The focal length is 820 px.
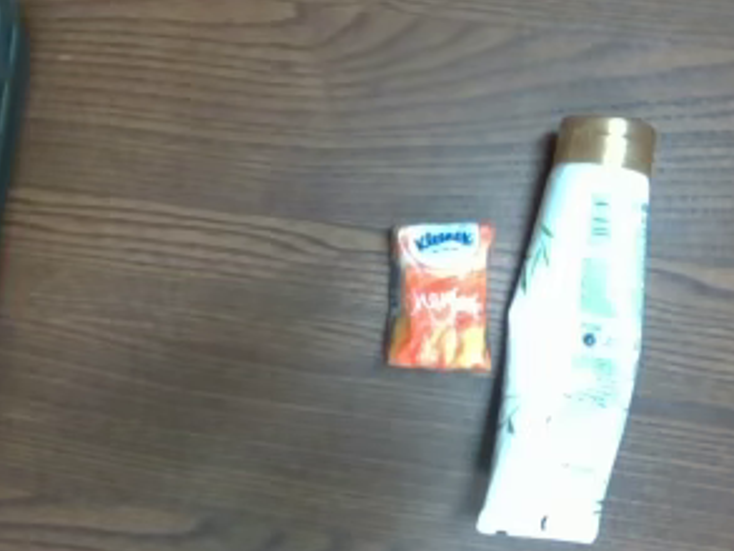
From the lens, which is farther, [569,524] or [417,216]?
[417,216]

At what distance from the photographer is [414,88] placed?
447 mm

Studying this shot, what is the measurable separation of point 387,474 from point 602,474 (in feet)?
0.35

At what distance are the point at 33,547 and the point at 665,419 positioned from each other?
0.34 meters

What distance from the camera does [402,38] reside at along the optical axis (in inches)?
17.68

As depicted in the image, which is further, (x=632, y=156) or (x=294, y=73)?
(x=294, y=73)

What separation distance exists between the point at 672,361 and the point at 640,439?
0.04 metres

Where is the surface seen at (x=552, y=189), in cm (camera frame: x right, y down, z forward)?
(9.4, -4.4, 41.5)

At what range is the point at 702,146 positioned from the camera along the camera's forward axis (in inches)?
17.32

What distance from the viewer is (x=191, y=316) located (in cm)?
44.1

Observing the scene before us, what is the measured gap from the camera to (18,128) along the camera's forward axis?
44.9 centimetres

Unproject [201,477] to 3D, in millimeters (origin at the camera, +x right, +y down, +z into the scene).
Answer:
(-87, 106, 435)

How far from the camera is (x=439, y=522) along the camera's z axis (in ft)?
1.41

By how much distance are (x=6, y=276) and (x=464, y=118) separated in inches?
10.52

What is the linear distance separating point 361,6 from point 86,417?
272 millimetres

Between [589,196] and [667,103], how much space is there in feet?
0.28

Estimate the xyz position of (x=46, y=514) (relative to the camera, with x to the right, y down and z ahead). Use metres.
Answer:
(-0.171, 0.127, 0.436)

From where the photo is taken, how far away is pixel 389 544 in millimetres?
429

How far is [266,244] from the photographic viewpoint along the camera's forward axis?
442 mm

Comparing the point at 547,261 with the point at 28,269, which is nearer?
the point at 547,261

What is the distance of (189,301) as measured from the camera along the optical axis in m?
0.44
